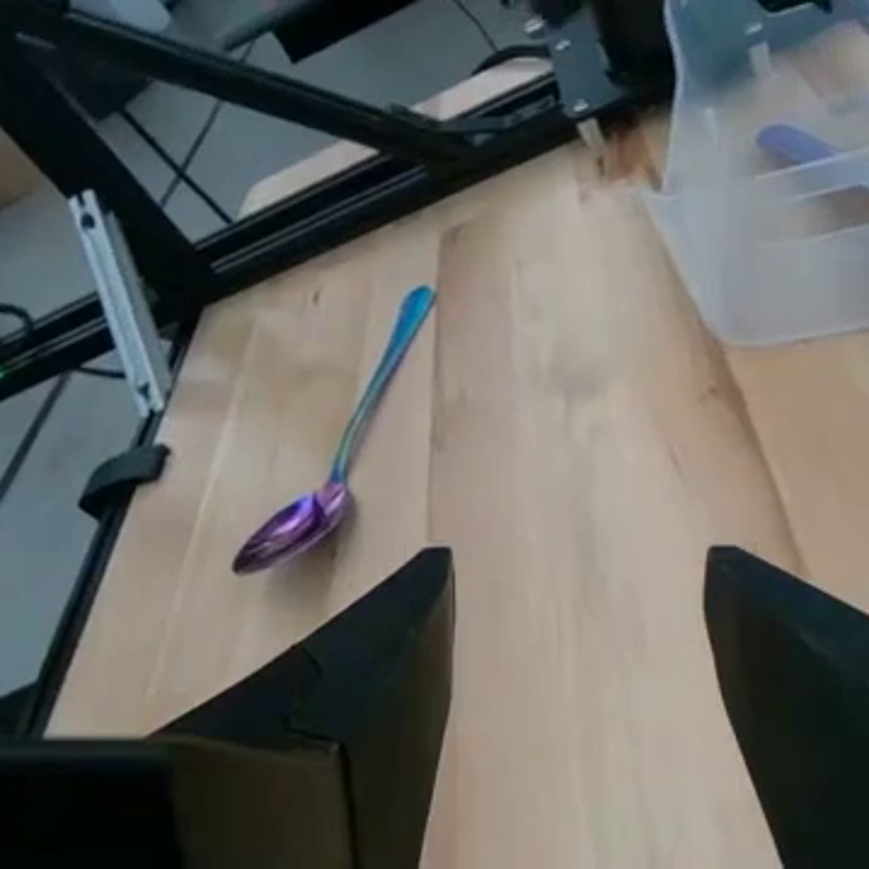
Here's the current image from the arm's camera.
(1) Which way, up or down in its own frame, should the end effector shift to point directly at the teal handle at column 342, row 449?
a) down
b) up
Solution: a) down
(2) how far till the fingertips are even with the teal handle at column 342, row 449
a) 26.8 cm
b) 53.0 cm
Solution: a) 26.8 cm
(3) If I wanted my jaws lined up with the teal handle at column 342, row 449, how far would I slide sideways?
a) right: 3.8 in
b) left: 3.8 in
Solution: b) left: 3.8 in
